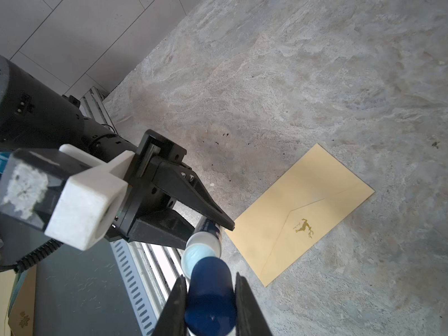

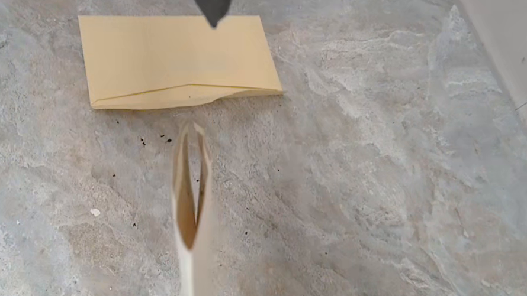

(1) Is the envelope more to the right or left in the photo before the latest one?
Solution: right
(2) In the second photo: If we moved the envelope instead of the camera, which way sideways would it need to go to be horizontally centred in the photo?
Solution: right
